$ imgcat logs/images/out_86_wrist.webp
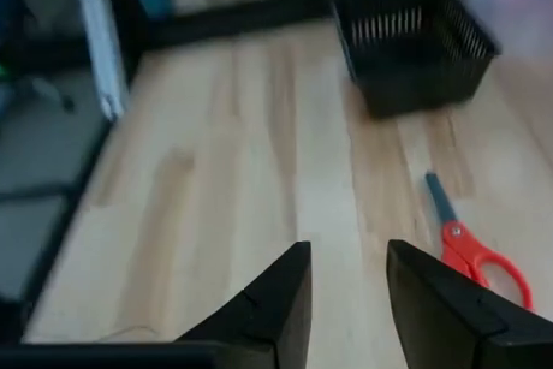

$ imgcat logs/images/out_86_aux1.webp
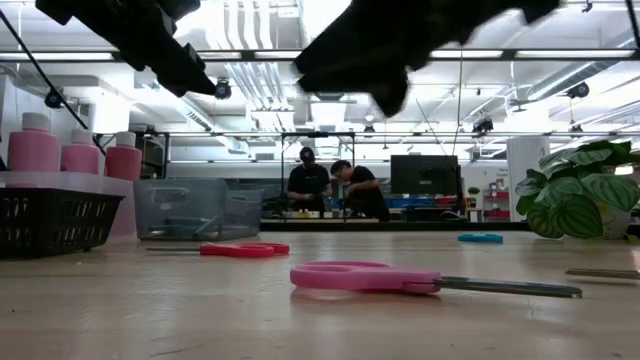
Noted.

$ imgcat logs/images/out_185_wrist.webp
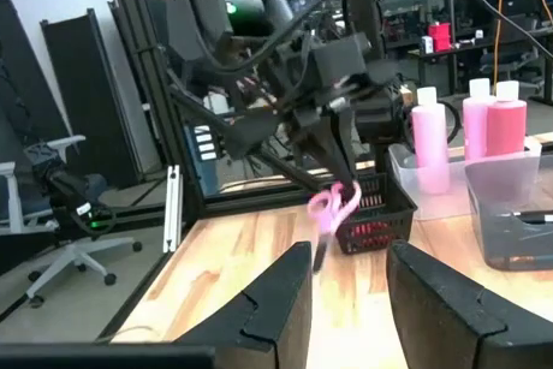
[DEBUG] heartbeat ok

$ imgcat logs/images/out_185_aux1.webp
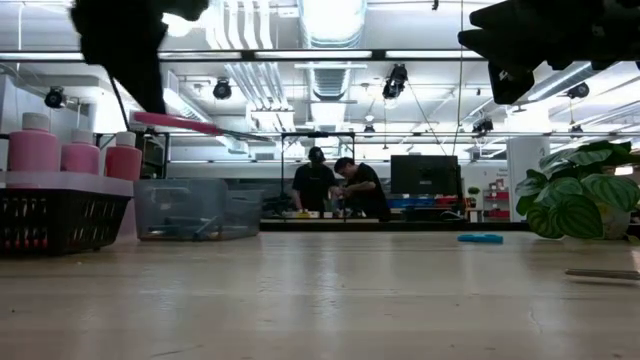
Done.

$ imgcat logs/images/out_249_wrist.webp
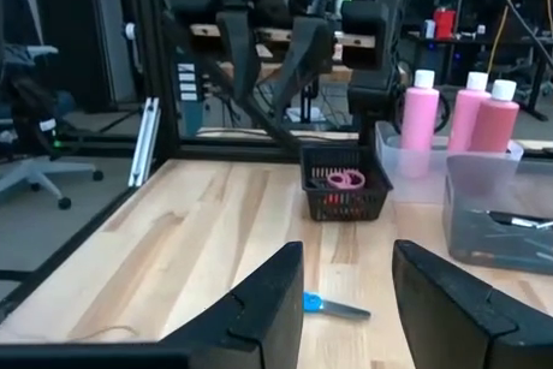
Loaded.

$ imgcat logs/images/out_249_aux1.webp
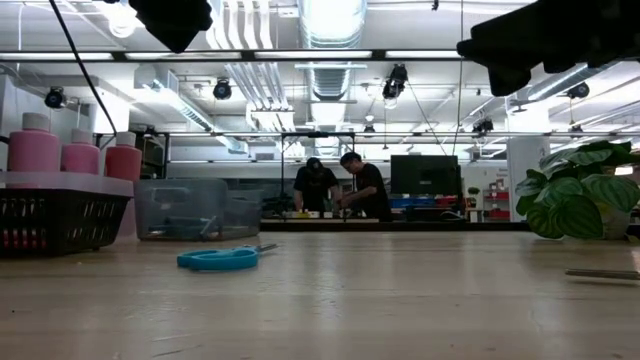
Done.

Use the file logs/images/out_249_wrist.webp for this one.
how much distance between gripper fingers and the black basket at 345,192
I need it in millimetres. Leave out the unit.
374
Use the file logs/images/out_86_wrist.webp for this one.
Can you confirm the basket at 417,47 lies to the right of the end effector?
yes
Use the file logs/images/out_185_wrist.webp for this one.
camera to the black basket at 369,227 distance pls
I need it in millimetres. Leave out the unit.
489
